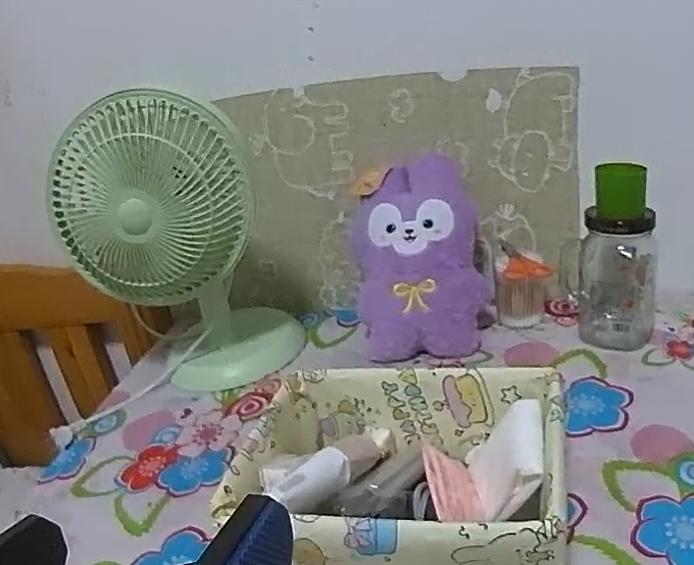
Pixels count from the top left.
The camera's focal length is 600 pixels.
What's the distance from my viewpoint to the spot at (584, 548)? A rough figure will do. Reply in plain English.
Looks like 34 centimeters.

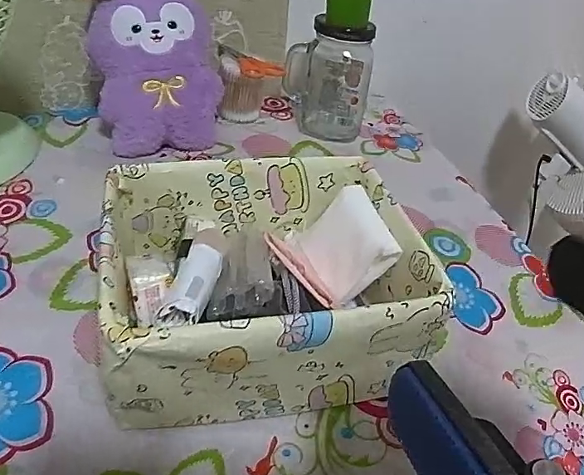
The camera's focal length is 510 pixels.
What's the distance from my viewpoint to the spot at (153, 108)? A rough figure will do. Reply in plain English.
Looks like 50 centimeters.

